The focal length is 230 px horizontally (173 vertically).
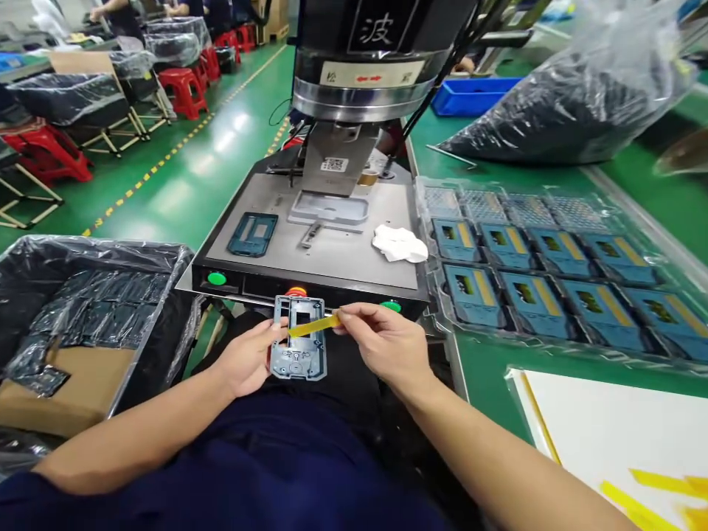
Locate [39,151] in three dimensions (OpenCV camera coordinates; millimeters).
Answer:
(-2439, -1260, 1048)

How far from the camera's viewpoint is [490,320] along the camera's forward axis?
0.454 meters

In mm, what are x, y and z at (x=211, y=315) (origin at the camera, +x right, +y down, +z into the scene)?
(-606, 306, 897)

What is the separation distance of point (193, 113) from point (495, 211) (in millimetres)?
3176

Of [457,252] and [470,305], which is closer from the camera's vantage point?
[470,305]

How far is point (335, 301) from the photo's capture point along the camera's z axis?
408 mm

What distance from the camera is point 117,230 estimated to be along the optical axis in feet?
4.185

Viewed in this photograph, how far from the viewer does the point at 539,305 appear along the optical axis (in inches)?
20.05

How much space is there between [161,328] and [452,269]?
1.916 ft

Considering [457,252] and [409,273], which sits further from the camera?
[457,252]

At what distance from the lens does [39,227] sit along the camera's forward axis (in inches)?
35.85

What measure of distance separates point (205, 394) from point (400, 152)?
1115mm

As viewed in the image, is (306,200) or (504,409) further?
(306,200)

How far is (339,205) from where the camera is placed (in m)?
0.512

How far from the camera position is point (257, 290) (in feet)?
1.331

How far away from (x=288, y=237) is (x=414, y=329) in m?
0.286

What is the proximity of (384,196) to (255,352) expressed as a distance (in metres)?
0.514

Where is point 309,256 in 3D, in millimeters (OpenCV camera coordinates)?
(-78, -22, 427)

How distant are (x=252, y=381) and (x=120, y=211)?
203.4 centimetres

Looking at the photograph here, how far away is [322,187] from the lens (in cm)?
40.5

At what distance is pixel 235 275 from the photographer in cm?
38.2
